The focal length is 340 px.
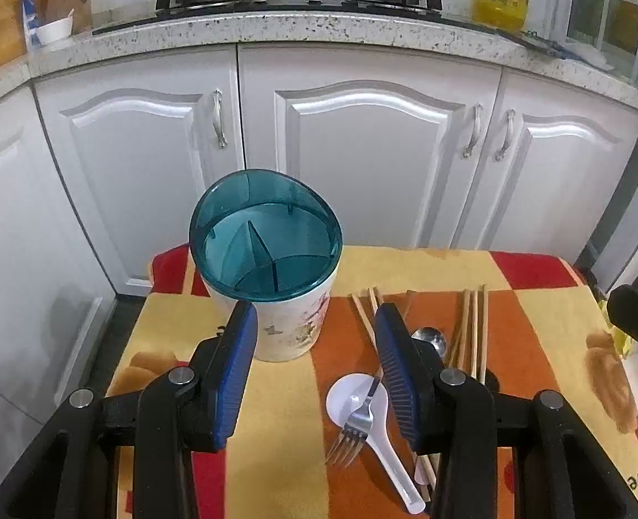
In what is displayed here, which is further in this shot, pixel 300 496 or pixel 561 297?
pixel 561 297

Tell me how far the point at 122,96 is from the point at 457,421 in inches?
25.82

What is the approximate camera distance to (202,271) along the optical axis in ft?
0.790

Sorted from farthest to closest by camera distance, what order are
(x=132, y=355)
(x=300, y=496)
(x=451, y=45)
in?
(x=451, y=45)
(x=132, y=355)
(x=300, y=496)

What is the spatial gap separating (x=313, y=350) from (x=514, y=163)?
1.792 feet

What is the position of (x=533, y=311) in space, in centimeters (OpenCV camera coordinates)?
(26.4, 6.9, 36.4)

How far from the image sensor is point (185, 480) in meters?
0.052

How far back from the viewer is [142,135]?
551mm

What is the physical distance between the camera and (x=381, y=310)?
0.115 meters

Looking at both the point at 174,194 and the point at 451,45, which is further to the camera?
the point at 174,194

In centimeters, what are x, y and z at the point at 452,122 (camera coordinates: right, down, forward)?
(23.6, -23.5, 53.6)

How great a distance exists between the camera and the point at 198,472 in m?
0.237

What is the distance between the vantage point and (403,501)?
0.739 ft

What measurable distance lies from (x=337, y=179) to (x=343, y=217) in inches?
3.62

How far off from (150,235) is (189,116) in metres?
0.329

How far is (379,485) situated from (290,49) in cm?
55.6

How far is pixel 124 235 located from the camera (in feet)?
2.416

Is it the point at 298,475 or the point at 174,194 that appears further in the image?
the point at 174,194

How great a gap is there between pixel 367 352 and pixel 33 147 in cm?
71.9

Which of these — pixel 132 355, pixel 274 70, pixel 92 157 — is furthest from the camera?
pixel 92 157

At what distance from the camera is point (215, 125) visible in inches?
20.64

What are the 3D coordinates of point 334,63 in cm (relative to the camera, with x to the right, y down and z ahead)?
(2.6, -30.0, 46.9)

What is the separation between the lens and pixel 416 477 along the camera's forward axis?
0.764 ft
